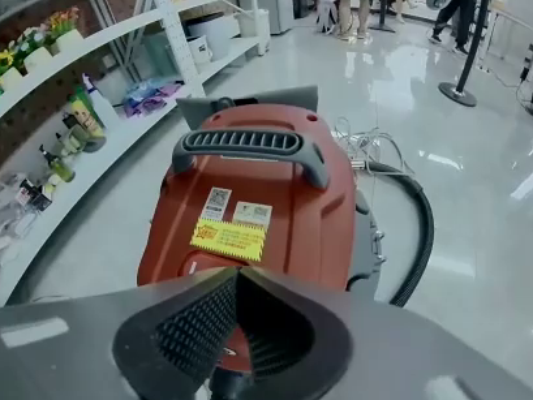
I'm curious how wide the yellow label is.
2.5 centimeters.
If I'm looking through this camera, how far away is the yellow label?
14.6 centimeters.
